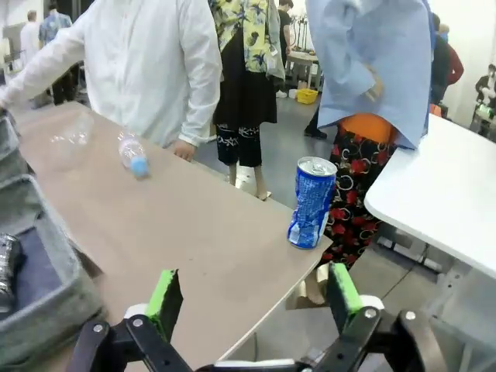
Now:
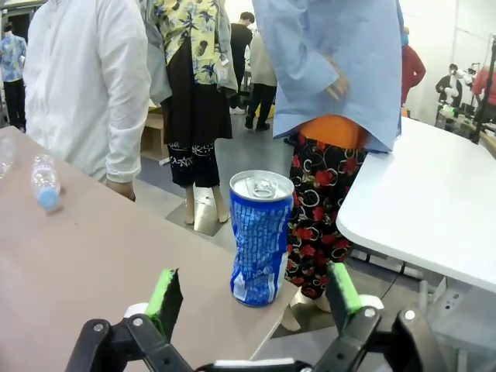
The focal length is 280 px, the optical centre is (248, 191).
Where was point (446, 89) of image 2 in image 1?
[483, 89]
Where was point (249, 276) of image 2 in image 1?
[302, 225]
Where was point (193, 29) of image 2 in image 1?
[245, 20]
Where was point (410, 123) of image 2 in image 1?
[440, 123]
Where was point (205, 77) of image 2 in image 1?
[256, 66]
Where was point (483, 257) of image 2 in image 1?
[477, 242]
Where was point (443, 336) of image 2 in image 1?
[451, 328]
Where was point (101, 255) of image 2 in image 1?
[190, 210]
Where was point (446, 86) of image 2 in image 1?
[484, 86]
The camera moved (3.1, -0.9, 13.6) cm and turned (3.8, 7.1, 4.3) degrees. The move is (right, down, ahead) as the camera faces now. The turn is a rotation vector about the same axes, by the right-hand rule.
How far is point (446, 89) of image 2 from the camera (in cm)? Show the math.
Same point in image 1: (483, 89)
Lens distortion: too large to triangulate
Estimated depth ~ 377.3 cm
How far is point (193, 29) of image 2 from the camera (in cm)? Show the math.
Same point in image 1: (245, 20)
Lens distortion: too large to triangulate
Estimated depth ~ 123.5 cm
